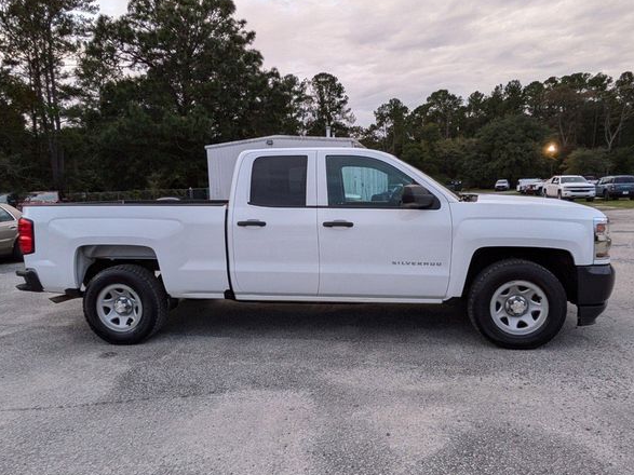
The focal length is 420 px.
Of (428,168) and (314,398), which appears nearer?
(314,398)

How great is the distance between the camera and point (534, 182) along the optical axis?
47333mm

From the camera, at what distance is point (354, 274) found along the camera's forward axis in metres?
4.15

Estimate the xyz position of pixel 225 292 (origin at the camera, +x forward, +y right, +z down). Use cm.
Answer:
(439, -94, 56)

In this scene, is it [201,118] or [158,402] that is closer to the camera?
[158,402]

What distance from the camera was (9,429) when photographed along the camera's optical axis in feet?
9.93

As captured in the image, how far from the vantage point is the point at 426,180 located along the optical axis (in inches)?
163

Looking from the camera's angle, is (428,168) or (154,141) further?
(428,168)

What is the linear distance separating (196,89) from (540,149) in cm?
5122

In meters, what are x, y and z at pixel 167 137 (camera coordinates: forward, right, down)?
(27.20, -9.52, -6.40)

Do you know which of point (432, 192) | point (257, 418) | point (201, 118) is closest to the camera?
point (257, 418)

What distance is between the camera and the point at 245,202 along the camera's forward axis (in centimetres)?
431

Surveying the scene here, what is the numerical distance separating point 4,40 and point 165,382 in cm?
3482

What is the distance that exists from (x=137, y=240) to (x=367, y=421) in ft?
9.56

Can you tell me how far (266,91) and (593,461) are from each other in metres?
31.8

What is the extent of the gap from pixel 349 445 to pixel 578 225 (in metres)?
2.88

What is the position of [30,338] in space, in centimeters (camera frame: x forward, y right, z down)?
(487, -323, 114)

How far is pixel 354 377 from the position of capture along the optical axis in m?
3.58

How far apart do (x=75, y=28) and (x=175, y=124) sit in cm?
1276

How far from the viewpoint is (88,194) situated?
89.3ft

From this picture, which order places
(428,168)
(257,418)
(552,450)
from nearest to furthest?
(552,450)
(257,418)
(428,168)

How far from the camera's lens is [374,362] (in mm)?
3865

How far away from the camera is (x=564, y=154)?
67.8 meters
